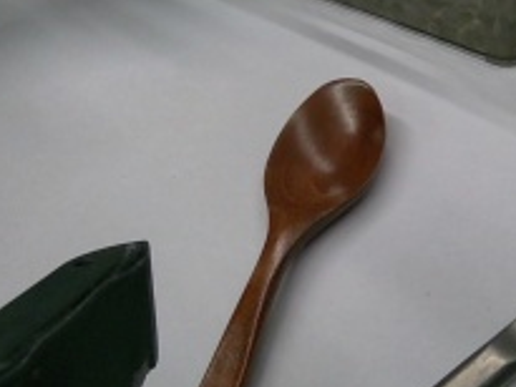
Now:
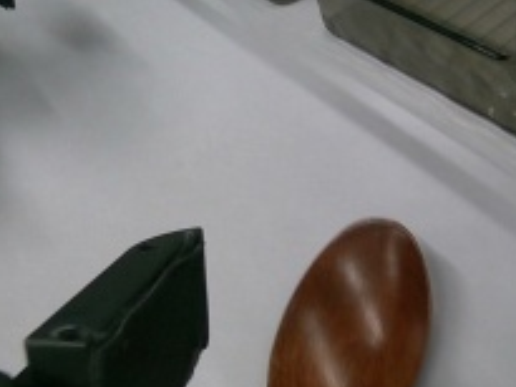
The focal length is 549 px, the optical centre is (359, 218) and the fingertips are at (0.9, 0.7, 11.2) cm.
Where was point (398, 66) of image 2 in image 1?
[356, 6]
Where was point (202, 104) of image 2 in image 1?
[197, 40]
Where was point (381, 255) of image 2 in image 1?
[351, 91]
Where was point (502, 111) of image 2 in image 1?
[436, 24]
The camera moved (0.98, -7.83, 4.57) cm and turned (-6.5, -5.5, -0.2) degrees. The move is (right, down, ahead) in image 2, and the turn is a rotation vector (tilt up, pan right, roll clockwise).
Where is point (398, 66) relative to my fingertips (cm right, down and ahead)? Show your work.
Same point in image 1: (356, 6)
Lens distortion: small
Without the rotation = (356, 6) rotated by (6.5, 5.5, 0.2) degrees = (411, -70)
Shift in y = -70 - 66 = -136 px
Pixels from centre = -70 - 218 = -288 px
Depth = (focal length · move down - pixels from centre · move ahead) / shift = (549 · (-7.83) - (-288) · 4.57) / (-136) = (-4298.67 - (-1316.16)) / (-136) = -2982.51 / (-136) = 21.9 cm
Right of the camera = (x - centre x) · depth / focal length = (398 - 359) · 21.9 / 549 = 1.6 cm
Down from the camera = (y - centre y) · depth / focal length = (66 - 218) · 21.9 / 549 = -6.1 cm
Offset = (right, down, depth) - fingertips = (1.6, -6.1, 21.9) - (0.9, 0.7, 11.2) = (0.7, -6.8, 10.7) cm
If I closed now, would that point be between the fingertips? no
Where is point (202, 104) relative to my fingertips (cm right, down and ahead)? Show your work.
Same point in image 1: (197, 40)
Lens distortion: small
Without the rotation = (197, 40) rotated by (6.5, 5.5, 0.2) degrees = (248, -27)
Shift in y = -27 - 104 = -131 px
Pixels from centre = -27 - 218 = -245 px
Depth = (focal length · move down - pixels from centre · move ahead) / shift = (549 · (-7.83) - (-245) · 4.57) / (-131) = (-4298.67 - (-1119.65)) / (-131) = -3179.02 / (-131) = 24.3 cm
Right of the camera = (x - centre x) · depth / focal length = (202 - 359) · 24.3 / 549 = -6.9 cm
Down from the camera = (y - centre y) · depth / focal length = (104 - 218) · 24.3 / 549 = -5.0 cm
Offset = (right, down, depth) - fingertips = (-6.9, -5.0, 24.3) - (0.9, 0.7, 11.2) = (-7.8, -5.7, 13.1) cm
If I closed now, would that point be between the fingertips? no
